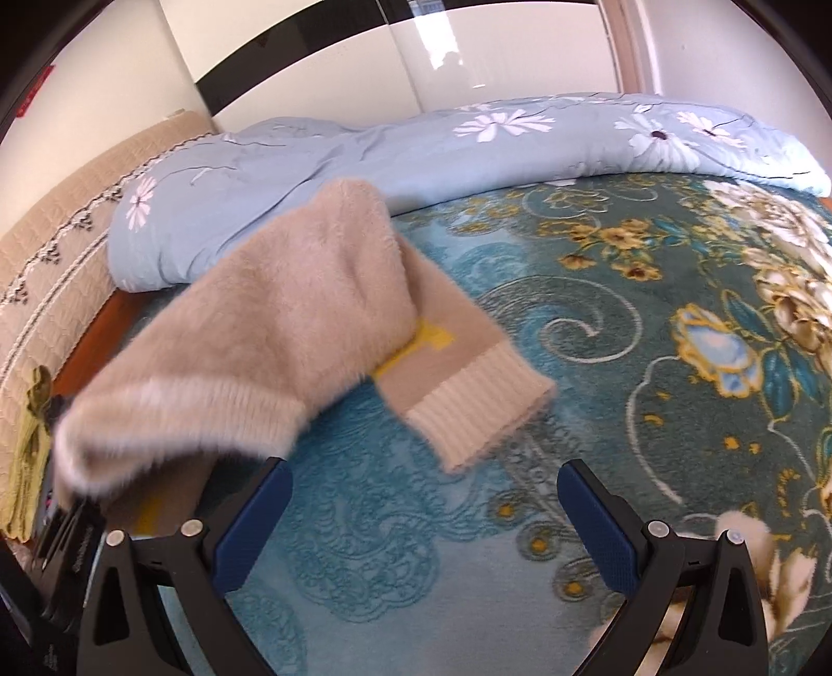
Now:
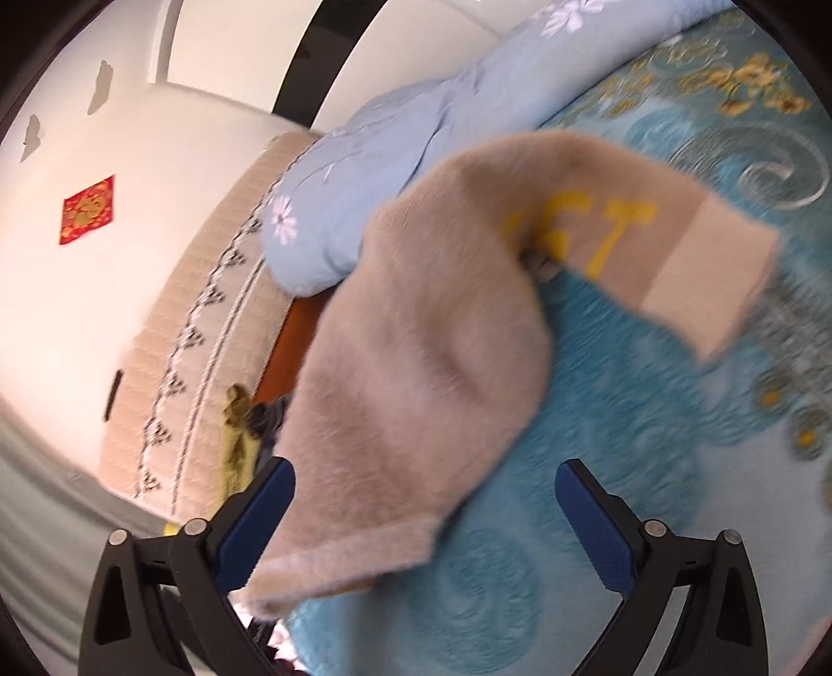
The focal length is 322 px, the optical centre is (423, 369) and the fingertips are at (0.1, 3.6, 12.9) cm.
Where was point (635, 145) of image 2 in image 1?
[464, 268]
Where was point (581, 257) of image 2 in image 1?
[369, 359]
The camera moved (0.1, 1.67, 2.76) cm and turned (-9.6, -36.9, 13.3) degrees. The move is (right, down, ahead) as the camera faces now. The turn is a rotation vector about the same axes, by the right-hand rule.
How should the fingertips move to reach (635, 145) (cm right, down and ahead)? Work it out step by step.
Same point in image 1: (464, 268)
Lens distortion: too large to triangulate
Depth ≈ 15.8 cm
Right of the camera ≈ 16.0 cm
Down from the camera ≈ -16.9 cm
From the fingertips = (right, down, depth) − fingertips = (16.0, -16.9, 15.8) − (0.1, 3.6, 12.9) = (15.9, -20.5, 2.9) cm
If I closed now, would that point be between the fingertips? no
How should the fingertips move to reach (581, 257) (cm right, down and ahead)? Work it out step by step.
Same point in image 1: (369, 359)
Lens distortion: too large to triangulate
Depth ≈ 17.6 cm
Right of the camera ≈ 9.9 cm
Down from the camera ≈ -7.0 cm
From the fingertips = (right, down, depth) − fingertips = (9.9, -7.0, 17.6) − (0.1, 3.6, 12.9) = (9.8, -10.6, 4.7) cm
If I closed now, would that point be between the fingertips? no
